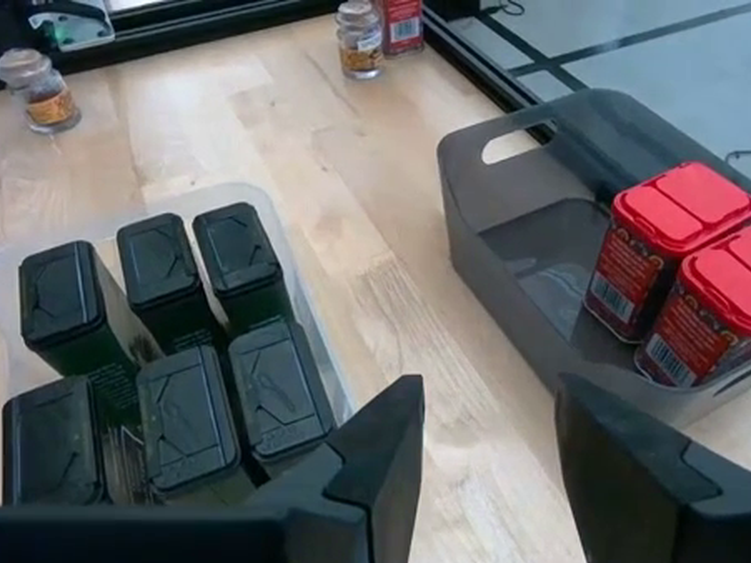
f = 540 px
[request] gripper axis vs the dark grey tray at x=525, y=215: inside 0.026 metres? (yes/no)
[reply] No
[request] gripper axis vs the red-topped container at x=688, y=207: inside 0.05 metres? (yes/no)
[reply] No
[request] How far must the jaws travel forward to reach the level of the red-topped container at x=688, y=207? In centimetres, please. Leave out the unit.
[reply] 17
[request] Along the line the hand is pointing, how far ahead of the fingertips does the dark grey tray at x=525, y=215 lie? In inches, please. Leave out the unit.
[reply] 11
